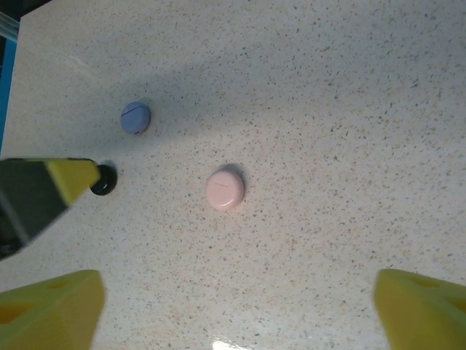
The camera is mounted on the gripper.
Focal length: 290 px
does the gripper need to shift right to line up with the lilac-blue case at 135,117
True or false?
false

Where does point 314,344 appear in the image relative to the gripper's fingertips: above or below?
below

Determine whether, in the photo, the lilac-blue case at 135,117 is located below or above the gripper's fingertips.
above

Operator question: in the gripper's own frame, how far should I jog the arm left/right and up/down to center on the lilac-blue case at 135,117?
15.0 cm to the left / 3.4 cm down

